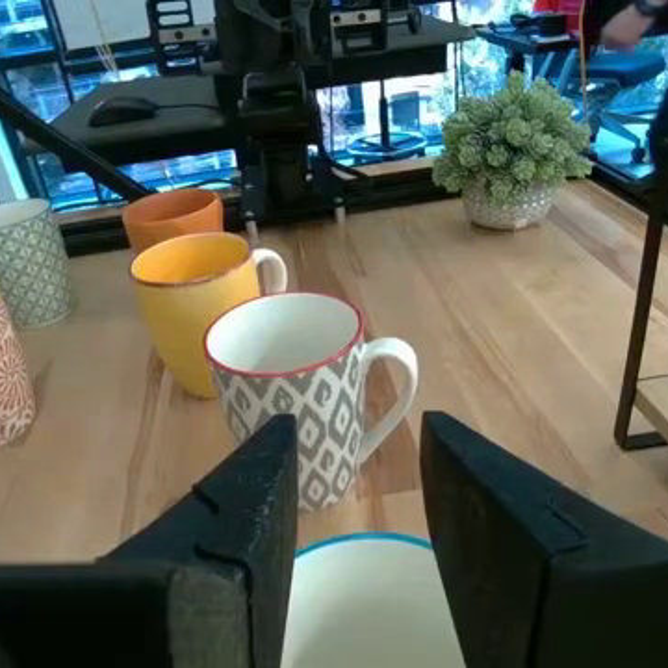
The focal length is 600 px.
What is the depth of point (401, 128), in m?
2.963
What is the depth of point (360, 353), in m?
0.305
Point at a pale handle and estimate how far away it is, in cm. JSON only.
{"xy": [386, 349], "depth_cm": 30.8}
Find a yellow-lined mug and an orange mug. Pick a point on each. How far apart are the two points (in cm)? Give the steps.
Yellow-lined mug: at (208, 286), depth: about 39.0 cm
Orange mug: at (171, 221), depth: about 51.0 cm
Gap across the image: about 8.2 cm
Depth gap = 51.0 - 39.0 = 12.0 cm
Distance = sqrt(gap across the image^2 + depth gap^2) = sqrt(8.2^2 + 12.0^2) = 14.5 cm
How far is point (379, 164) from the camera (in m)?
0.845
